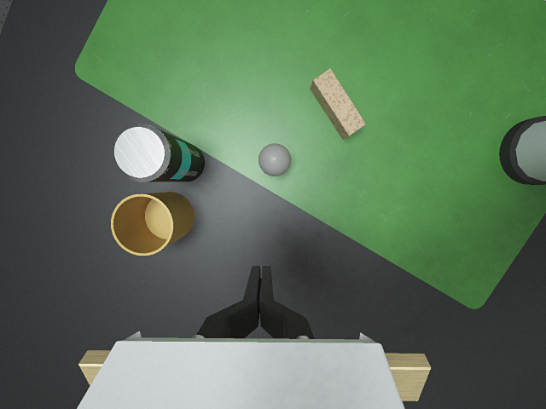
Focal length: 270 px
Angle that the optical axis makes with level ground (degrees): 85
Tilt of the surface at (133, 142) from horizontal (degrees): 0
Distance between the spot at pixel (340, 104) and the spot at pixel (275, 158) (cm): 10.6
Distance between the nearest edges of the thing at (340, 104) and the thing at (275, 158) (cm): 7.2
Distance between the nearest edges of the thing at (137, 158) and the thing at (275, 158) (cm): 7.4
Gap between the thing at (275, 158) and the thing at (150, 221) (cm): 11.0
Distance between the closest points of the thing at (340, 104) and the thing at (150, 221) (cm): 22.4
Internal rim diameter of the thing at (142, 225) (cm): 6.4
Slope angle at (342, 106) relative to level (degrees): 0
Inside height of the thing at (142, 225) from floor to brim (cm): 7.4
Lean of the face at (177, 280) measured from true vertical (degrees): 90
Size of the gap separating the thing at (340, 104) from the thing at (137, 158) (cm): 17.0
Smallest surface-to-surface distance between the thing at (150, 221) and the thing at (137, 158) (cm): 1.7
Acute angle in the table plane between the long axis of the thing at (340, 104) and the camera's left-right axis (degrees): 56
